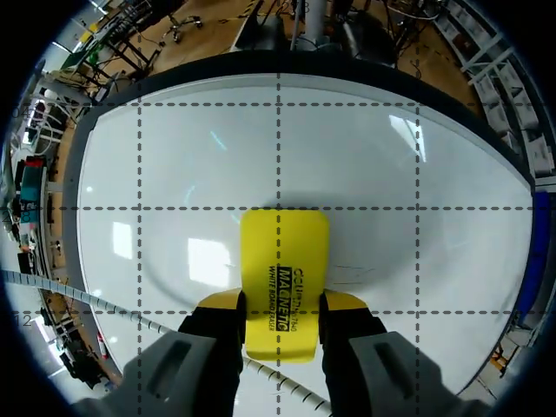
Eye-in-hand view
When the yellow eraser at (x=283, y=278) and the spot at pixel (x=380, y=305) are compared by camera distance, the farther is the spot at pixel (x=380, y=305).
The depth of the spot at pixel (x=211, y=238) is 5.1 in.
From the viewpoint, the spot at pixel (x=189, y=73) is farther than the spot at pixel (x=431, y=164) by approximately 0.8 in.
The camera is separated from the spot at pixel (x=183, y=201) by 5.2 in.
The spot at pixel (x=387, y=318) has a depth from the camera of 4.7 in.
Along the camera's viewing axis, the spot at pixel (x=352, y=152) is 4.8 in out.
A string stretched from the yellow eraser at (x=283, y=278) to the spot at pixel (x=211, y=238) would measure 2.7 in.
